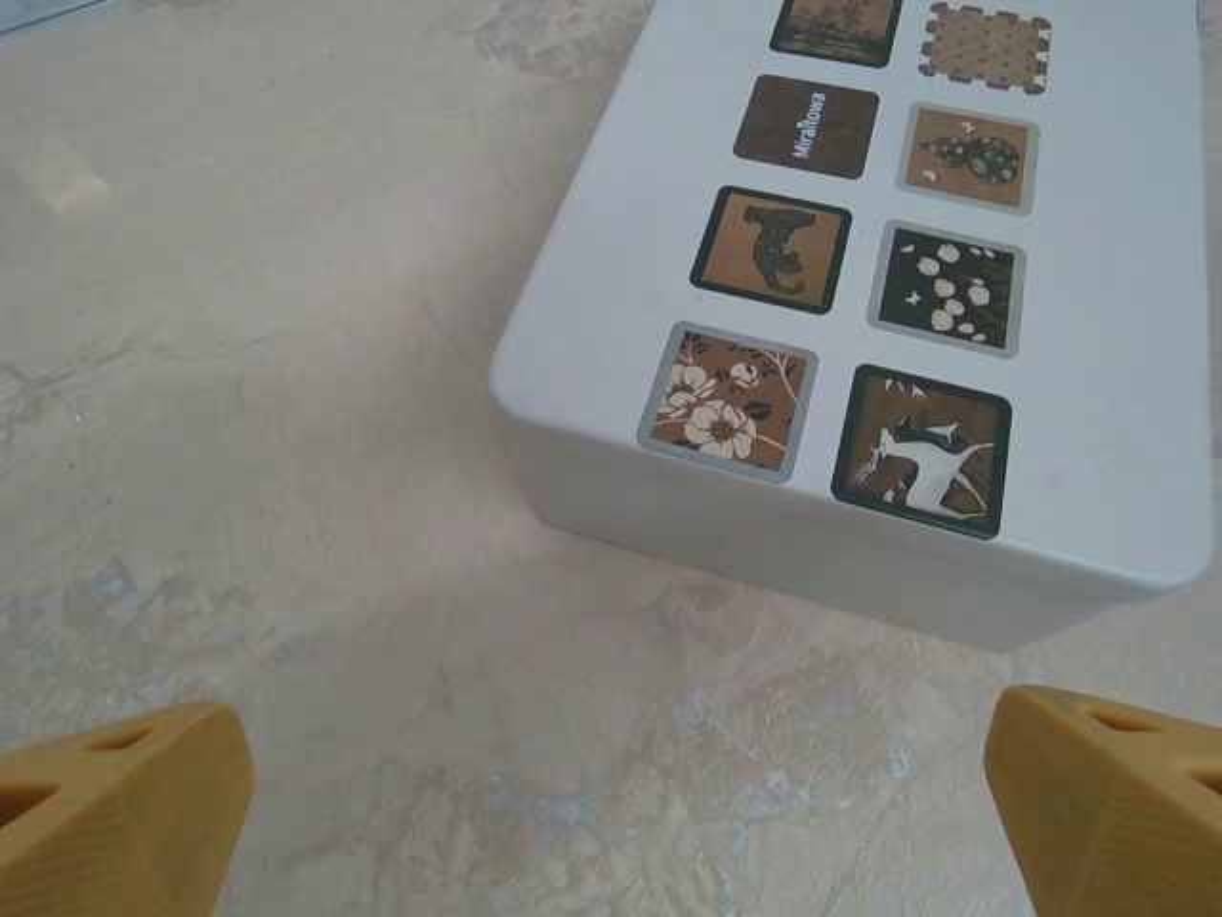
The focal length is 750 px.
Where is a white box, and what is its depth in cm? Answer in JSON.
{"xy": [1033, 497], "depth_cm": 17.4}
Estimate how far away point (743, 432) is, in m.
0.18
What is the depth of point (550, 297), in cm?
20.6
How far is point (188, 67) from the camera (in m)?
0.39
